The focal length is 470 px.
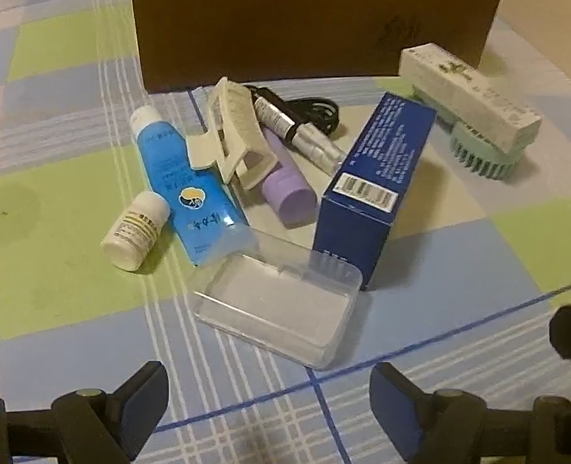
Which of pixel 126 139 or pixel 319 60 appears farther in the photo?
pixel 319 60

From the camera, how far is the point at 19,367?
233 millimetres

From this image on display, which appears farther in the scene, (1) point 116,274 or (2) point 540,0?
(2) point 540,0

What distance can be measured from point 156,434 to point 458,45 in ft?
1.427

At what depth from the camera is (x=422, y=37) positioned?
0.416 metres

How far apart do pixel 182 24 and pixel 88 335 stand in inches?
10.07

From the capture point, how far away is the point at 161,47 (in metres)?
0.370

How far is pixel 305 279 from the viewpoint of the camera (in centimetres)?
28.9

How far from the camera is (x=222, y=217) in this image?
314 millimetres

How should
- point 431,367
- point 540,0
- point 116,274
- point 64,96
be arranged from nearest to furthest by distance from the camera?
point 431,367 → point 116,274 → point 64,96 → point 540,0

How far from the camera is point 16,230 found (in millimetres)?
294

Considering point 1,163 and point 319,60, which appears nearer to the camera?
point 1,163

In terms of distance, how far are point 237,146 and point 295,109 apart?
90 mm

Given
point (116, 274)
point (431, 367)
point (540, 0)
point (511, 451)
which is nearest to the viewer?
point (511, 451)

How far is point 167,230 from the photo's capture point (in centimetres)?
30.6

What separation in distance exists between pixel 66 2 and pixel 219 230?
0.459 meters

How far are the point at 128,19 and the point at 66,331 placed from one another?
402 mm

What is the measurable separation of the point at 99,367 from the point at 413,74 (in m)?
0.330

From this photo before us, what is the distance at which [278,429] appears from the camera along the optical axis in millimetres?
230

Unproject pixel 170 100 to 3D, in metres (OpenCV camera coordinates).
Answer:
(-0.101, -0.118, 0.401)

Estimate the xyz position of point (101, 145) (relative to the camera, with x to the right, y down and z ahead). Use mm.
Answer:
(-147, -71, 356)

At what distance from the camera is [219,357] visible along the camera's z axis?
0.830 feet

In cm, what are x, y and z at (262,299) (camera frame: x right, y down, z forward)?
(-1.4, 4.0, 27.8)
